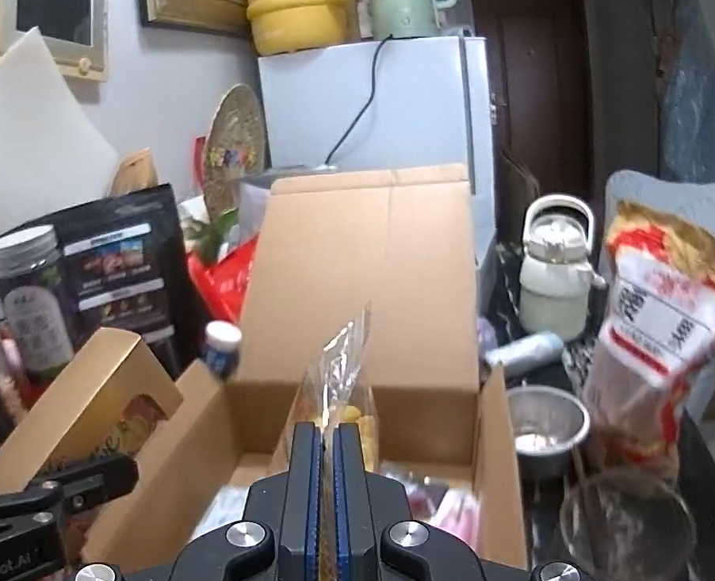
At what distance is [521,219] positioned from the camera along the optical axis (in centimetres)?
107.9

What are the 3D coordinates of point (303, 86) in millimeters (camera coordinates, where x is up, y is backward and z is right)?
(460, -1025, -117)

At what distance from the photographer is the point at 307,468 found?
4.01 inches

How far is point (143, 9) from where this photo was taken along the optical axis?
0.708m

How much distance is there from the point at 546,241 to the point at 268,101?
745mm

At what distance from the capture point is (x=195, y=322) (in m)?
0.468

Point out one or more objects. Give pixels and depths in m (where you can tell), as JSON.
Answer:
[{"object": "clear waffle packet", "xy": [340, 368]}, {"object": "gold carton", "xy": [98, 392], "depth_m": 0.179}, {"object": "metal bowl", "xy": [550, 424], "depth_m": 0.448}, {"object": "white kettle", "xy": [554, 273], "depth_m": 0.591}, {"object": "glass cup", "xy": [629, 527]}]

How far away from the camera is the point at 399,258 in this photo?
47.9cm

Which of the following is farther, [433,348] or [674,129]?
[674,129]

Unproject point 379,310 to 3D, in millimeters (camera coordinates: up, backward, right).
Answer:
(-18, -455, 20)

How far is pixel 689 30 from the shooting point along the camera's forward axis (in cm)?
156.2

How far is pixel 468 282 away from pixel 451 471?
178 mm

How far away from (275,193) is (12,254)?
322 mm

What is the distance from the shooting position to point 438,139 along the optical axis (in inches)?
40.42

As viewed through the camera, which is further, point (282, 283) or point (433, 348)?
point (282, 283)

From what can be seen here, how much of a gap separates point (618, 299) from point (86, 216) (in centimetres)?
48.7

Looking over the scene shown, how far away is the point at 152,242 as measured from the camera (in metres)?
0.434
